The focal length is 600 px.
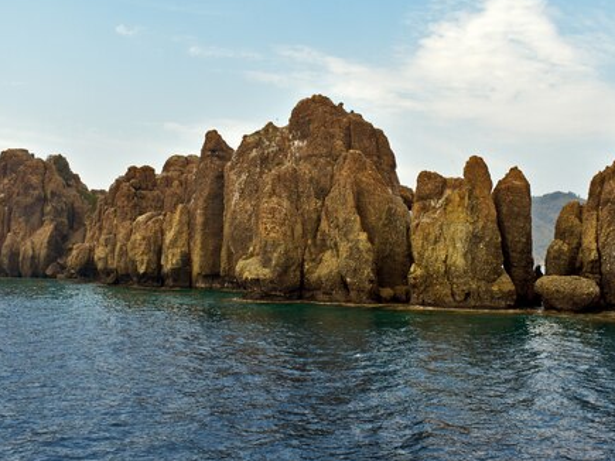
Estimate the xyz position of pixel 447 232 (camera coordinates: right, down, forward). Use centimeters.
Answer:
(1751, 27, 7476)

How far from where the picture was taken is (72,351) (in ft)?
154

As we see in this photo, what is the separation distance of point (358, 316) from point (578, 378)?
1265 inches

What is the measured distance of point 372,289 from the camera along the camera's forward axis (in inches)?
3147

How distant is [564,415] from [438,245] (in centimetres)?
4561

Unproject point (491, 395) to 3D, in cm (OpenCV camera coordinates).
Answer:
(1019, 912, 3326)

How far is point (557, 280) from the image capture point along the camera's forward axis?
2731 inches

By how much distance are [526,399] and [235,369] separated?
1815cm

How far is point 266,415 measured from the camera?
97.9 feet

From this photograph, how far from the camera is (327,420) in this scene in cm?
2872

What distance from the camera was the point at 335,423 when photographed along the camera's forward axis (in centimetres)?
2834

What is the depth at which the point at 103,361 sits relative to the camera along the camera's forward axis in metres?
43.2

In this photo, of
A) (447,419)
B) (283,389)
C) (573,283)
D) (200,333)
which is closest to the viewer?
(447,419)

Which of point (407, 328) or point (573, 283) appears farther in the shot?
point (573, 283)

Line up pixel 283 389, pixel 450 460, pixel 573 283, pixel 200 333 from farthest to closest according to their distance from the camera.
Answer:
pixel 573 283 → pixel 200 333 → pixel 283 389 → pixel 450 460

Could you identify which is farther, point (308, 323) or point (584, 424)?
point (308, 323)

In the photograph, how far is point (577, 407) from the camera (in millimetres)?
30996

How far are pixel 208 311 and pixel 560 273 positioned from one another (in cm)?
4275

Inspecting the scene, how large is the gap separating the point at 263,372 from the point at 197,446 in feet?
43.1

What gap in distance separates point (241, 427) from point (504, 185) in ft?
192

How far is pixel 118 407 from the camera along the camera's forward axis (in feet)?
103

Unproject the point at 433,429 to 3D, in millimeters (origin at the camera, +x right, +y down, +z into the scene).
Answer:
(5781, 9107, 27655)

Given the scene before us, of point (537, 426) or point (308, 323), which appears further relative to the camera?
point (308, 323)
